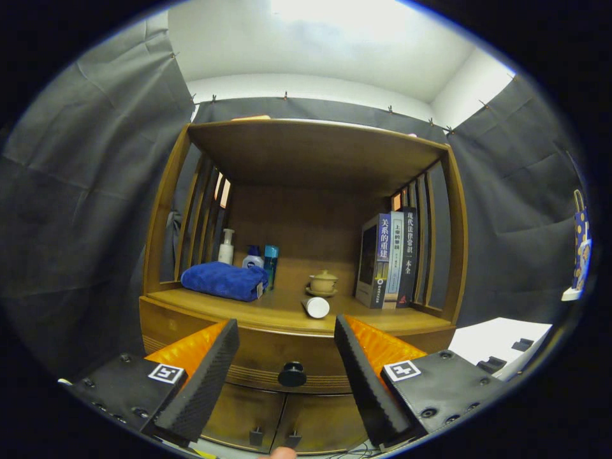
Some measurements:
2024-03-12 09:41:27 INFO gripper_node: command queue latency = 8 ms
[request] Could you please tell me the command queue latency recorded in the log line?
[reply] The recorded command queue latency is 8 ms.
[request] Guess how far the point at (x=269, y=315) is from the lens. A rough figure will do. Say it as you would aloud.
[reply] thirty centimetres
[request] Which is at less depth: the spot at pixel (x=228, y=107) or the spot at pixel (x=356, y=243)?
[reply] the spot at pixel (x=356, y=243)
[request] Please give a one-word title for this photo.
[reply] Cabinet
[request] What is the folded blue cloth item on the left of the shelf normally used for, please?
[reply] Drying or wiping things
[request] Which object has the greater depth, the spot at pixel (x=183, y=329) or the spot at pixel (x=300, y=193)?
[reply] the spot at pixel (x=300, y=193)
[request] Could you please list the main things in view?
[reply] A wooden cabinet holds a folded blue towel, some bottles, a small lidded cup, a white-ended cylinder and a few books, with dark cloth hanging around it and two gripper jaws in front.
